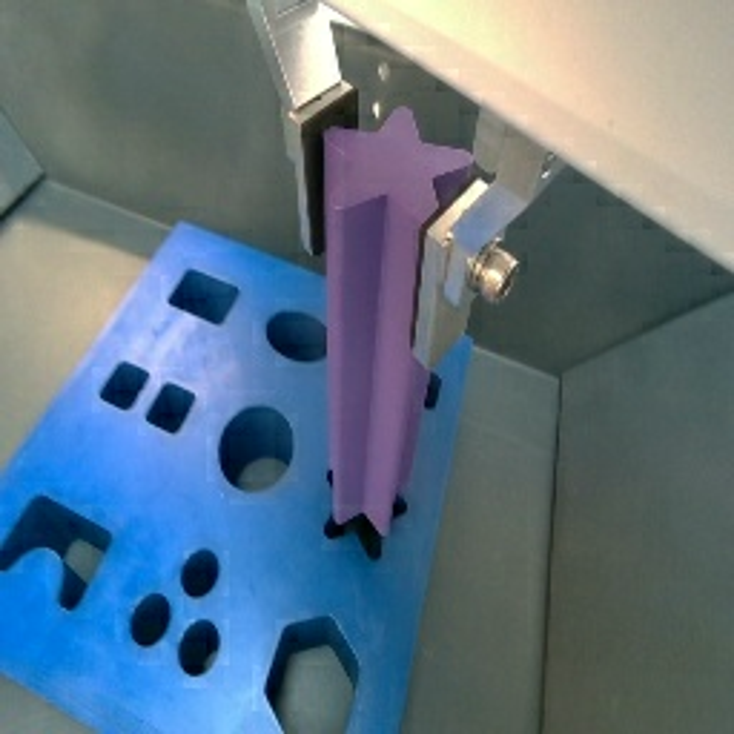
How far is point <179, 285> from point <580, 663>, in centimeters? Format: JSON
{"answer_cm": 30.7}
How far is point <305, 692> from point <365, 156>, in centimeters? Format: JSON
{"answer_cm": 21.7}
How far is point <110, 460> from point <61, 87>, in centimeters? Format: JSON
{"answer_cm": 28.0}
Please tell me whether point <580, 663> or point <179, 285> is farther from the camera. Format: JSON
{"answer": "point <179, 285>"}
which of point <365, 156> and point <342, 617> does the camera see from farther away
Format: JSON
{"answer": "point <342, 617>"}
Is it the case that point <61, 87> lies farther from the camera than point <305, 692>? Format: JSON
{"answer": true}
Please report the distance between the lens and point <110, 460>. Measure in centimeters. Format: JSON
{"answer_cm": 24.9}
